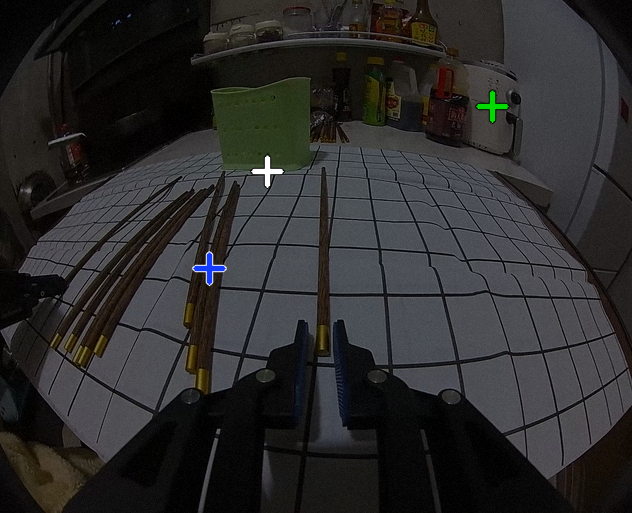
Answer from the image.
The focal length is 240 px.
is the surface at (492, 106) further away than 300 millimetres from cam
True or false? True.
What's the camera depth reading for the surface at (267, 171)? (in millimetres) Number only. 327
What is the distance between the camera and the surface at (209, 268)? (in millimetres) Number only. 168
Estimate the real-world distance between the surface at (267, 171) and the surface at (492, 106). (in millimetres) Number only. 664
